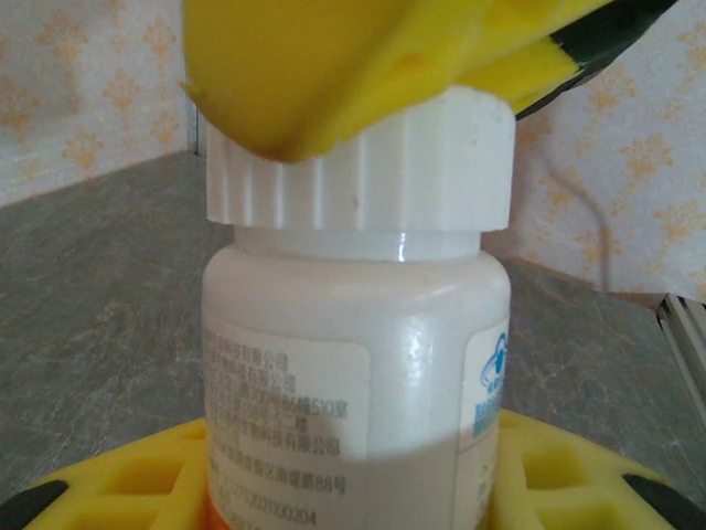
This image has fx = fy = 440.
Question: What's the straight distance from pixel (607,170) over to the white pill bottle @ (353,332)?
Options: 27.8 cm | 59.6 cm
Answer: 59.6 cm

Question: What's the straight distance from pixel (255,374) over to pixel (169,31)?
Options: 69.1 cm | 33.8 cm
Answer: 69.1 cm

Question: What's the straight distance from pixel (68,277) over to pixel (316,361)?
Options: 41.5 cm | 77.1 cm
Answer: 41.5 cm

